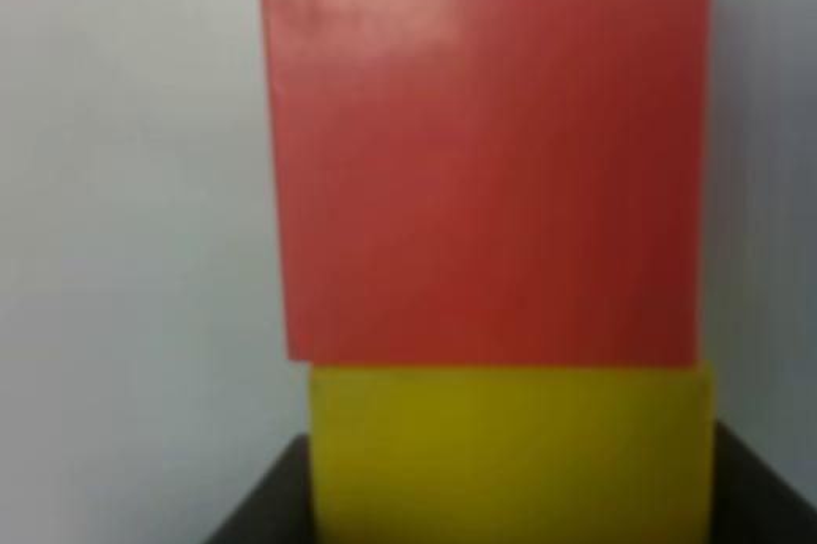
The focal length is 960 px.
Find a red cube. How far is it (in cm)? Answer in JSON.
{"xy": [489, 147], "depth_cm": 8.7}
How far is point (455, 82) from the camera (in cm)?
8.6
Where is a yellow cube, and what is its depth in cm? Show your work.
Location: (514, 469)
Endpoints: (313, 487), (710, 487)
Size in pixels = 710 - 313 = 397 px
Physical size: about 4.0 cm
Distance = focal length * physical size / size in pixels = 960 * 4.0 / 397 = 9.7 cm
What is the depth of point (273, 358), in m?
0.141
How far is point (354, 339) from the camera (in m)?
0.093
